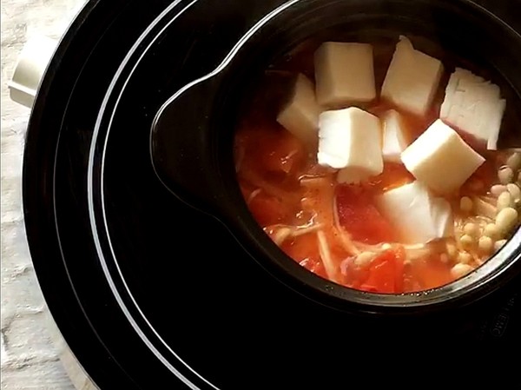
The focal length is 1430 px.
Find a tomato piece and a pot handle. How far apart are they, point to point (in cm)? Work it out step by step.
Tomato piece: pixel (362, 216), depth ≈ 67.7 cm
Pot handle: pixel (188, 145), depth ≈ 64.6 cm
Offset across the image ≈ 8.7 cm
Depth offset = 67.7 − 64.6 = 3.1 cm
Total distance = √(offset across the image² + depth offset²) = √(8.7² + 3.1²) = 9.2 cm
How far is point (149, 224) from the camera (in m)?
0.680
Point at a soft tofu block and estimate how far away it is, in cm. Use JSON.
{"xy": [441, 159], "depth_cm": 66.6}
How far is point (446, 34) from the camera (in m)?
0.678
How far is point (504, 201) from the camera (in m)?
0.671
